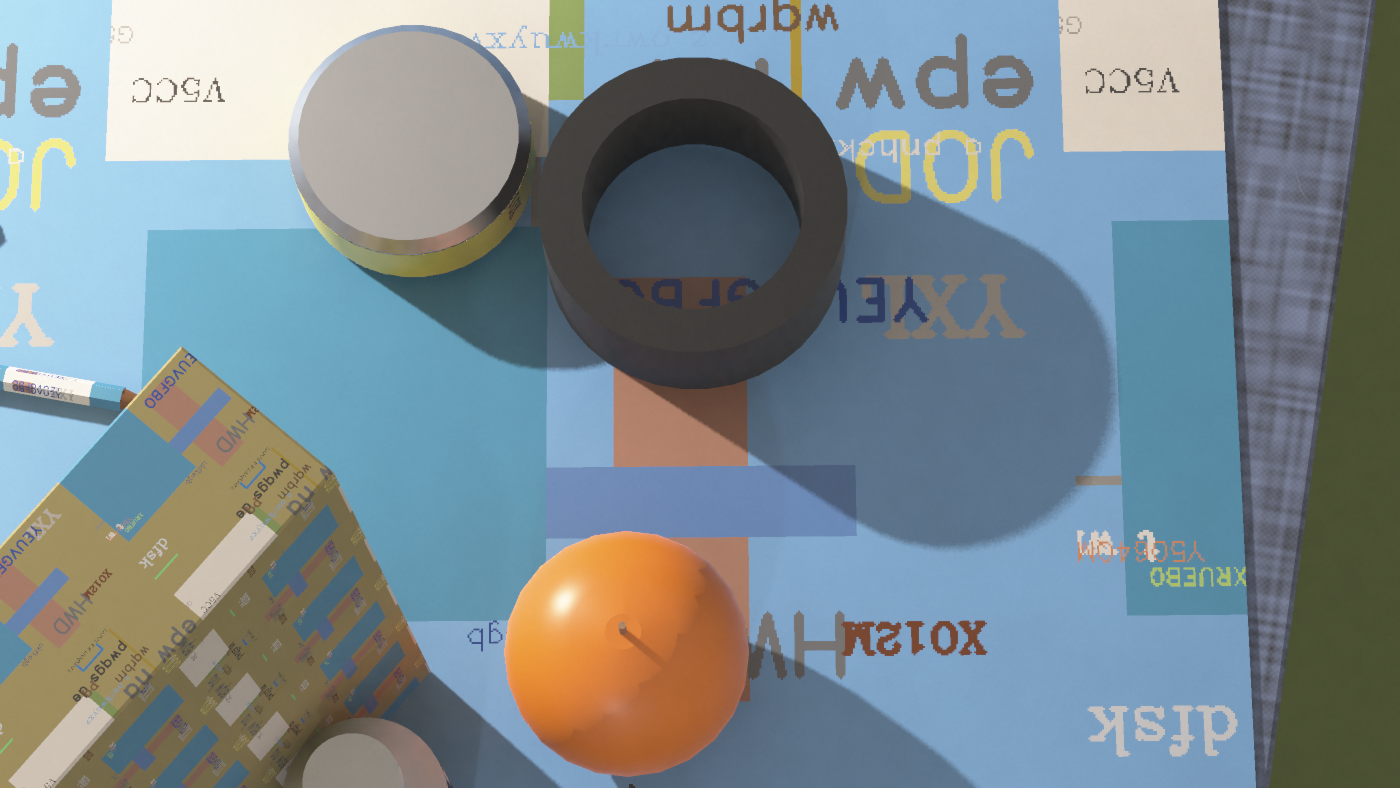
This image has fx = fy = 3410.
Please tell me the depth of the can at (412, 150) as seen from the camera. I need it in mm. Tell me briefly.
Somewhere near 1185 mm.
Depth to the point at (319, 396), please. I need it in mm. Tell me briefly.
Maybe 1198 mm.
Which of these two is further from the camera: the point at (865, 398), the point at (340, 644)? Answer in a sentence.
The point at (865, 398) is deeper.
Depth of the point at (729, 435) from the viewer? I need it in mm. Answer in a sentence.
Its depth is about 1193 mm.
I want to know how far the point at (521, 102) is from the camera. I need it in mm. Tell me briefly.
Maybe 1192 mm.
